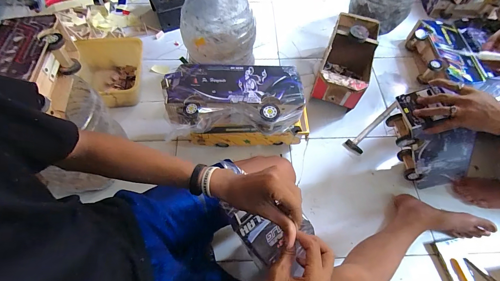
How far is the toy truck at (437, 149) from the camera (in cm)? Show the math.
Endpoints: (415, 91), (448, 183)
True size: about 26.9 cm
Size in pixels = sqrt((448 - 415)^2 + (183 - 91)^2) = 98 px
Focal length: about 260 px
Depth = focal length * true size / size in pixels = 260 * 26.9 / 98 = 71.4 cm
